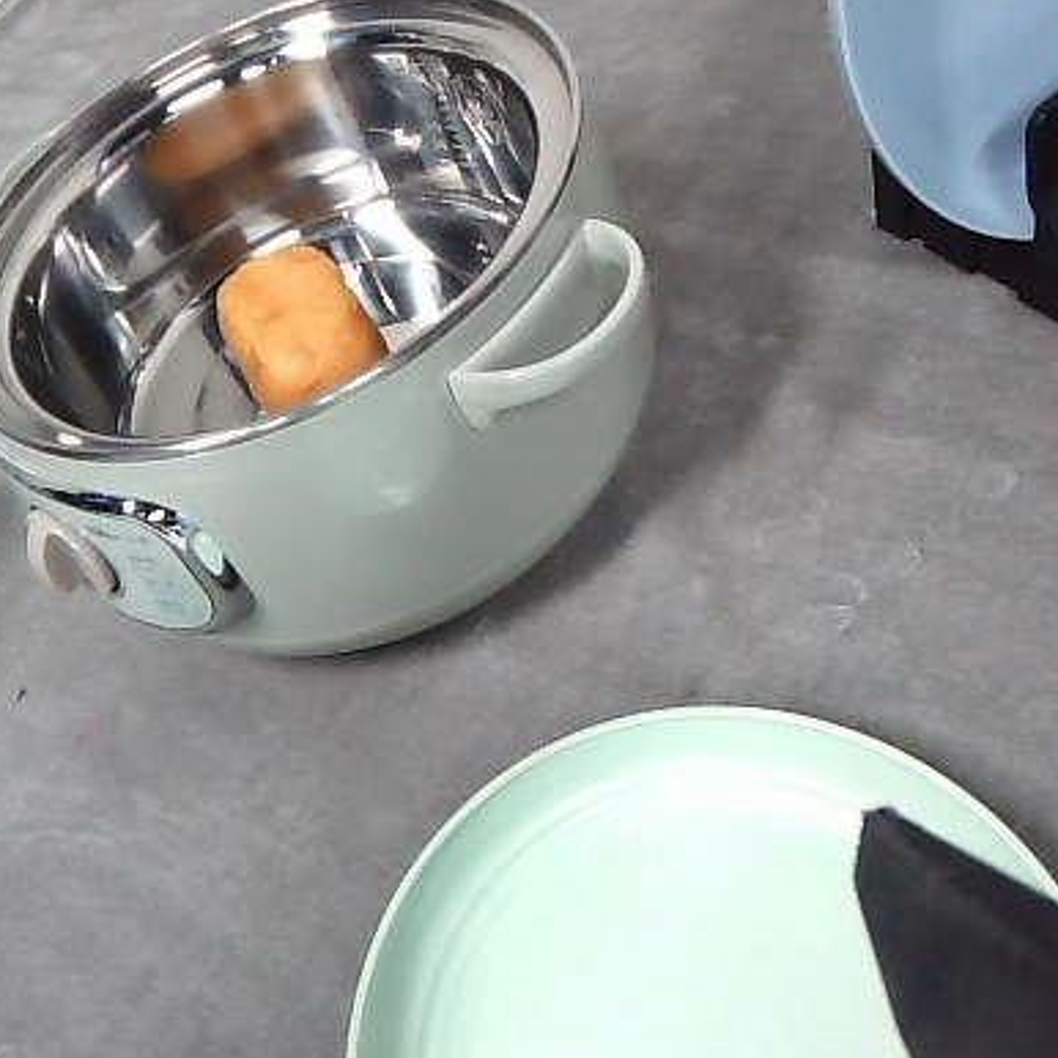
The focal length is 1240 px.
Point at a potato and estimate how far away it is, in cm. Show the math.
Pixel: (300, 319)
Opposite edges: (234, 358), (350, 290)
Span in the image = sqrt((350 - 234)**2 + (358 - 290)**2) = 134 px
Real span ~ 4.9 cm
Distance = focal length * real span / span in the image = 1240 * 4.9 / 134 = 45.3 cm
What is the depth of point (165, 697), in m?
0.491
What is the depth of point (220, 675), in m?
0.488
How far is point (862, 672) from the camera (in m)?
0.398
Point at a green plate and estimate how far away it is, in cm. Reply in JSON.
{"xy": [681, 974], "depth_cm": 35.8}
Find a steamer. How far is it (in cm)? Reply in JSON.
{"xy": [327, 489], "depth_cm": 37.7}
